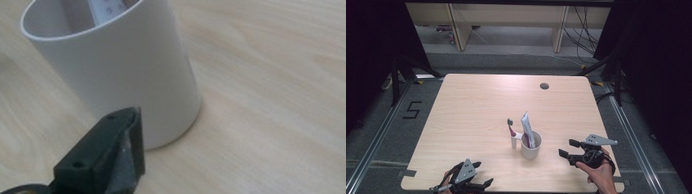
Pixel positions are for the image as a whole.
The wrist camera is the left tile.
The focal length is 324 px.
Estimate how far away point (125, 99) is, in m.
0.182
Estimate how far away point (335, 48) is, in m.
0.240
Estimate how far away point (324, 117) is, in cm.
20.2
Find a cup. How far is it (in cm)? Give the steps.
Location: (119, 61)
Opposite edges: (62, 77), (178, 39)
Size in pixels = √((178 − 62)² + (77 − 39)²) = 122 px
Real size ≈ 6.4 cm
Distance = focal length × real size ÷ size in pixels = 324 × 6.4 ÷ 122 = 17.0 cm
